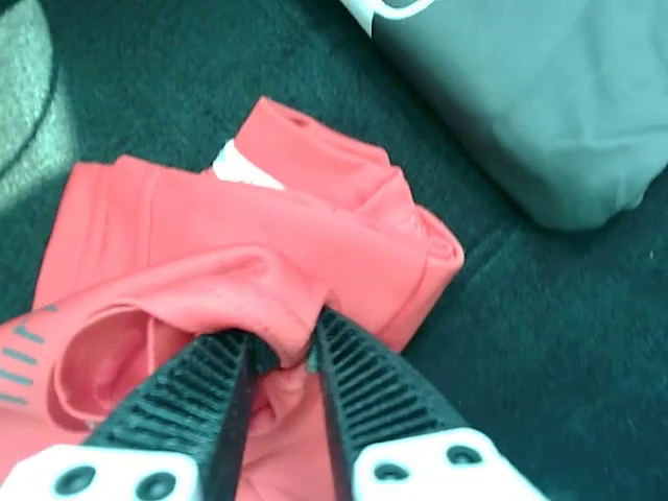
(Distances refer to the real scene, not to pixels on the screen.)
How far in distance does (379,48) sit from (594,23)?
0.288ft

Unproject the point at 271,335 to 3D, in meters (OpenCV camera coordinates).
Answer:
(-0.016, 0.022, 0.121)

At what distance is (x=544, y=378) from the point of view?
181mm

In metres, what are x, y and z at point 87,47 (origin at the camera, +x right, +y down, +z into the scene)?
(-0.122, -0.099, 0.232)

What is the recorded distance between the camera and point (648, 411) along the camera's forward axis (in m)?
0.175

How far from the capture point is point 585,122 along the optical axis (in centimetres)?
17.4

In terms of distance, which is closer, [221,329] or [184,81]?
[221,329]

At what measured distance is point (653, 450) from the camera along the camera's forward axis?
0.564ft

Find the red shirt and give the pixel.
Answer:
(261,229)

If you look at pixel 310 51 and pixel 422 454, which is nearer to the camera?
pixel 422 454

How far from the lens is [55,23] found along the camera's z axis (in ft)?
0.772

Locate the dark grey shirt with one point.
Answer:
(543, 103)

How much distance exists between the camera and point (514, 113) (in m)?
0.178

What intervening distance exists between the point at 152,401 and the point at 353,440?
3.9 cm

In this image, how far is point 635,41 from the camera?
0.185m

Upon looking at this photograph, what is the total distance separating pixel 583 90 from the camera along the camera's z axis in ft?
0.588

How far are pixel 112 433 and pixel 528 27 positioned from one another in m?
0.200

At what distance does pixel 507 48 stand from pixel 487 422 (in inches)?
5.72
